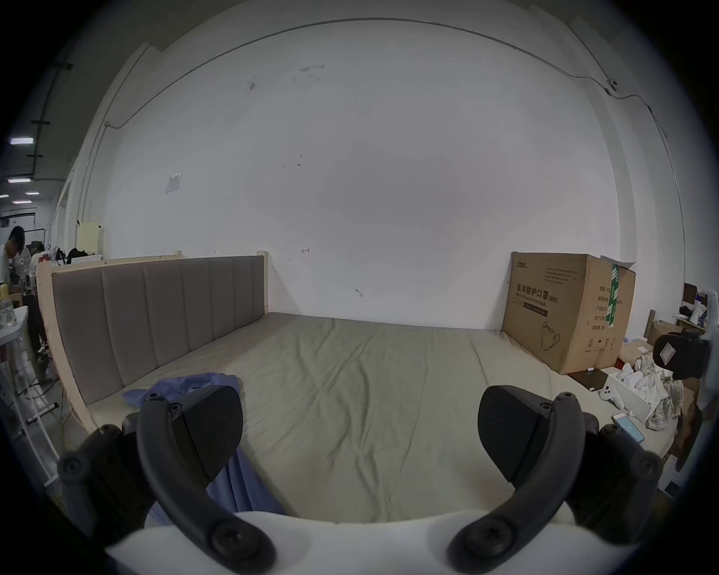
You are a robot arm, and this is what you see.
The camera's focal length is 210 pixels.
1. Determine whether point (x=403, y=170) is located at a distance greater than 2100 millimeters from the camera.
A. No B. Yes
A.
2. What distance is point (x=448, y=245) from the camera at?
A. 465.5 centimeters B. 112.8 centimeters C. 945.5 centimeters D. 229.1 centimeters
B.
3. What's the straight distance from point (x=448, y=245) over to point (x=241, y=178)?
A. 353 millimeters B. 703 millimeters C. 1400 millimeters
C.
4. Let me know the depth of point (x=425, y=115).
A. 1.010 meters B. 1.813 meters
A.
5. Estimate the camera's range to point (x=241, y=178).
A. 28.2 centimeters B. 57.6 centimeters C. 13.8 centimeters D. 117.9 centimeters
D.
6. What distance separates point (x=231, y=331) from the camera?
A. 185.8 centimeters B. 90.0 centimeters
B.
